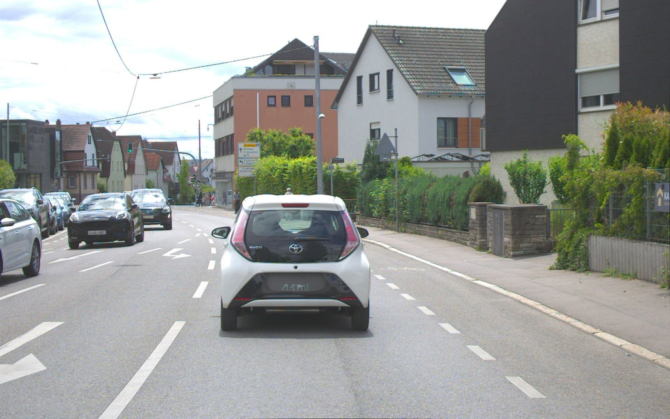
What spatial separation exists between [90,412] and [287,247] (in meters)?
4.19

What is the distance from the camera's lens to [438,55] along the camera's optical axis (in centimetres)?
6748

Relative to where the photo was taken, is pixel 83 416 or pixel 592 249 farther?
pixel 592 249

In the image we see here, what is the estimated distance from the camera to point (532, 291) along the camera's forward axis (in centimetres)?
1789

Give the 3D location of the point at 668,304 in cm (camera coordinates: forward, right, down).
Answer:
(1478, 415, 122)

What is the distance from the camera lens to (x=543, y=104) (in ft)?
133

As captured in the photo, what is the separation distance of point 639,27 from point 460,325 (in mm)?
24221

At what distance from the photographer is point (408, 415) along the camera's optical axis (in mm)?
8135

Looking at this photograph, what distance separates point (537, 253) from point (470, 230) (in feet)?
20.8

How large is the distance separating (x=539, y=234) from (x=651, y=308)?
1175 centimetres

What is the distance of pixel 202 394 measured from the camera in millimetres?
8944

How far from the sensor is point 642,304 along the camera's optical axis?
14997 mm

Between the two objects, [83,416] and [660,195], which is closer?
[83,416]

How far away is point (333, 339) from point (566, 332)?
108 inches

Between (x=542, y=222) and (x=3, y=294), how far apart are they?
42.3 ft

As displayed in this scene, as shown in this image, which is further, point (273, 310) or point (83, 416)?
point (273, 310)

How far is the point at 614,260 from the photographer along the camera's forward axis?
1945 centimetres

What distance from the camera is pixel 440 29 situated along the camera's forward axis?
70673 millimetres

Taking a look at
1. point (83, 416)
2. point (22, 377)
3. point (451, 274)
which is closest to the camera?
point (83, 416)

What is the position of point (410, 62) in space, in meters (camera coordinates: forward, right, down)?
(66.26, 4.29, -7.86)

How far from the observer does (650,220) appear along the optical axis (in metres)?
18.2

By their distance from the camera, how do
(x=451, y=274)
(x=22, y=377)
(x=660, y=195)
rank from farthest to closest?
(x=451, y=274)
(x=660, y=195)
(x=22, y=377)

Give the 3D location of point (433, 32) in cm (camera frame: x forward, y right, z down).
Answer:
(7018, 592, -1004)
